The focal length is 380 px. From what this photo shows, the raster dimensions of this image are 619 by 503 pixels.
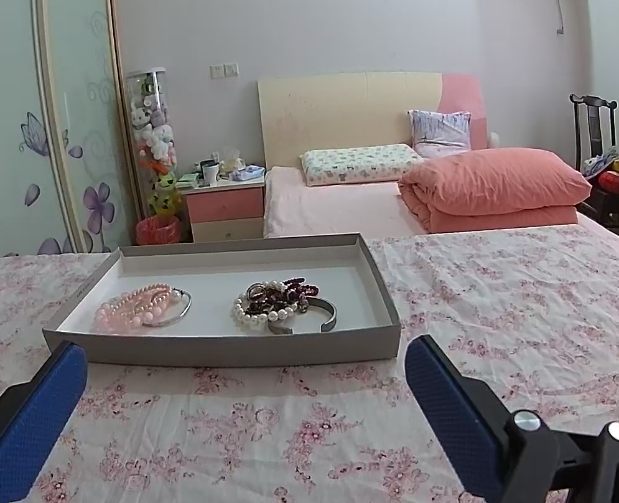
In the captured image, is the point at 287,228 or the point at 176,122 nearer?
the point at 287,228

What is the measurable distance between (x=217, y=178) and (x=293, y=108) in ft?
2.06

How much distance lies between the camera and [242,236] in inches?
85.06

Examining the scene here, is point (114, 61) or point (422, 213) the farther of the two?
point (114, 61)

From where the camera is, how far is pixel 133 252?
479 mm

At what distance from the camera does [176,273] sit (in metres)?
0.47

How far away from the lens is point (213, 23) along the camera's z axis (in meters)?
2.00

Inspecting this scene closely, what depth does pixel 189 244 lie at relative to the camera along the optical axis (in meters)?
0.48

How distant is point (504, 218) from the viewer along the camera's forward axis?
48.49 inches

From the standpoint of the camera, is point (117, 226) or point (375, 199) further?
point (117, 226)

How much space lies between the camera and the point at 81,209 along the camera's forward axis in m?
1.61

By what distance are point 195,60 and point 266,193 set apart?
3.203ft

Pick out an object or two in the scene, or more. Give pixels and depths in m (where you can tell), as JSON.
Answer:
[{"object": "metal cuff", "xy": [331, 312], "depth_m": 0.376}, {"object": "silver bangle", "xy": [187, 307]}, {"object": "shallow grey tray", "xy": [222, 348], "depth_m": 0.297}, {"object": "pink floral tablecloth", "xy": [527, 325], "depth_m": 0.334}]

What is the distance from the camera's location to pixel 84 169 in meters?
1.65

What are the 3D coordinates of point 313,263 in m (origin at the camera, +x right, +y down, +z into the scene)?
(0.006, 0.014, 0.481)

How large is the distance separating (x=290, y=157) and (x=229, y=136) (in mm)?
411

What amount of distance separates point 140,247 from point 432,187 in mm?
1059

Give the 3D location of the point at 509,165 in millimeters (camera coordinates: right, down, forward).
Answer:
(748, -297, 1252)
